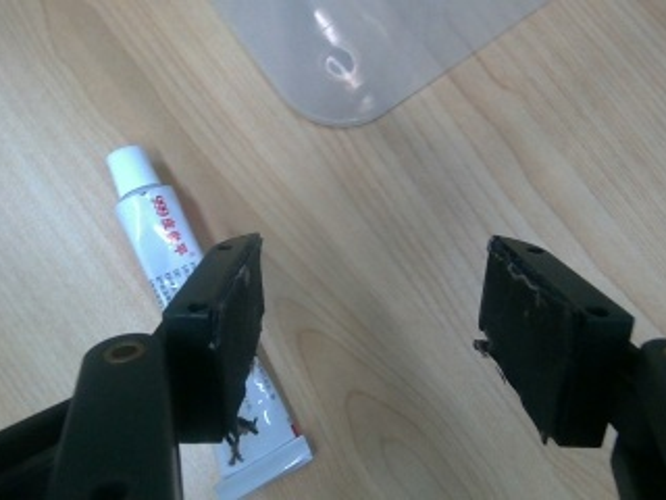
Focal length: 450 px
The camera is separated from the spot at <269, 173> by 178 mm.
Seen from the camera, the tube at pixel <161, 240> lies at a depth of 151 mm.
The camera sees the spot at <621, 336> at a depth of 68 mm.
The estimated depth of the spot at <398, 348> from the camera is 174 mm.
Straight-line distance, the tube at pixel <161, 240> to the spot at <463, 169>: 120 mm.
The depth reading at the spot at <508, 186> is 187 mm.
